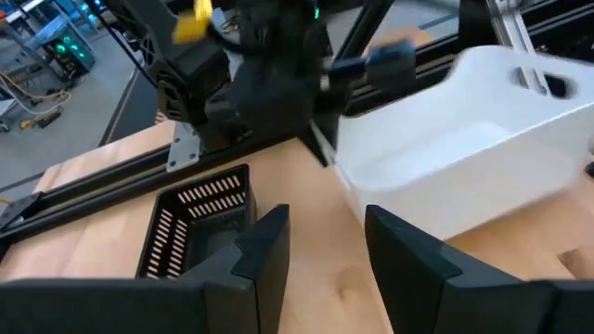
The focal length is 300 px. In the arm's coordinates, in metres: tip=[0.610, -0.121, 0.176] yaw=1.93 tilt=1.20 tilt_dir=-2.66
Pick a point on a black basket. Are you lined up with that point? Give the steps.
Black basket: pixel (205, 209)
Where the gripper would land if it went straight down: below the picture
Error right in the picture ≈ -0.175 m
Error up in the picture ≈ 0.167 m
Picture right, in the arm's axes = (cos(yaw), sin(yaw)) = (cos(1.93), sin(1.93)) = (-0.352, 0.936)
Picture up, in the arm's axes = (-sin(yaw), cos(yaw)) = (-0.936, -0.352)
Move = error right * picture right + error up * picture up = -0.175 * (-0.352, 0.936) + 0.167 * (-0.936, -0.352) = (-0.095, -0.223) m
Target = tip + move = (0.610, -0.121) + (-0.095, -0.223) = (0.515, -0.344) m
Length of the move = sqrt((-0.095)^2 + (-0.223)^2) = 0.242 m
Lined up (within 0.02 m)? 0.242 >= 0.02, so no
